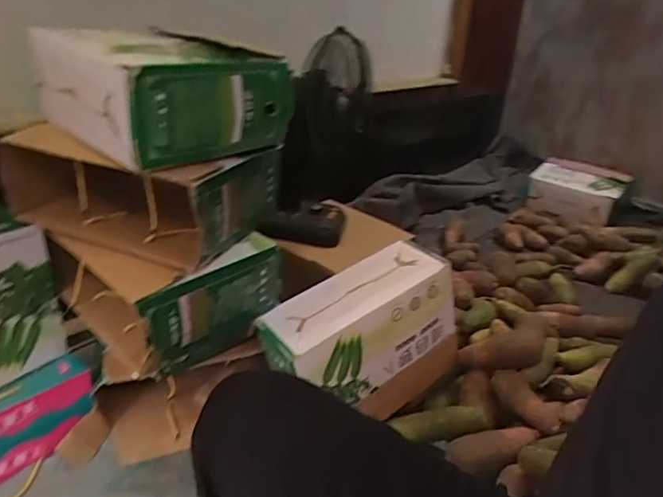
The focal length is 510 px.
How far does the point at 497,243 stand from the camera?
6.287ft

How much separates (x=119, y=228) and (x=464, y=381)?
729mm

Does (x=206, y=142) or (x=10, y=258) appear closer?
(x=206, y=142)

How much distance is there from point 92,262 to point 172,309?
155 mm

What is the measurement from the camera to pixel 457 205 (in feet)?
6.97

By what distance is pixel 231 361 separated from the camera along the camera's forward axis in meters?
1.05

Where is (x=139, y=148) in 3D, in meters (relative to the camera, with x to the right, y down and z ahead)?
(-0.257, -0.133, 0.678)

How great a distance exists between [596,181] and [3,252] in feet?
7.40

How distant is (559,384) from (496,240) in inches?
39.45

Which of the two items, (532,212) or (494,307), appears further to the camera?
(532,212)

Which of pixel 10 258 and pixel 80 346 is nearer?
pixel 10 258

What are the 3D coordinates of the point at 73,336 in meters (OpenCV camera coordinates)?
(-0.552, 0.189, 1.086)

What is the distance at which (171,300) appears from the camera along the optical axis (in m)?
0.74

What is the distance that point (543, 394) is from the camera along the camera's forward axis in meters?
1.05

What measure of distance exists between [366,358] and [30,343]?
1.968ft

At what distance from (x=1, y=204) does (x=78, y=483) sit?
53.4 cm

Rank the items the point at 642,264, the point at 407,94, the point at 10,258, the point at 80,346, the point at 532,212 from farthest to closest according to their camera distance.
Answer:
the point at 532,212, the point at 407,94, the point at 642,264, the point at 80,346, the point at 10,258

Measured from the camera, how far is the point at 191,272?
0.76 meters

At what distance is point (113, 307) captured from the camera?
886 millimetres

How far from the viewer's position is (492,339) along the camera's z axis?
1.02m

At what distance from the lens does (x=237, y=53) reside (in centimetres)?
73.8

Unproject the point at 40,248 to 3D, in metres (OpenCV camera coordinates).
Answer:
(-0.497, -0.001, 0.866)

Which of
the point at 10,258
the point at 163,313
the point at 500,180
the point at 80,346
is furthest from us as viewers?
the point at 500,180
